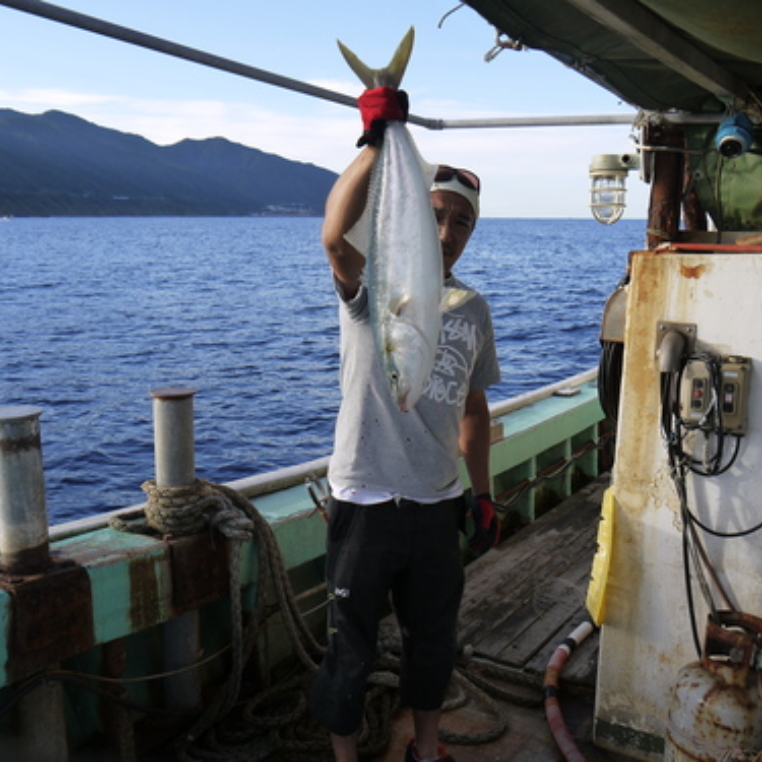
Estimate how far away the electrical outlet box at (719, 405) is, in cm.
298.8
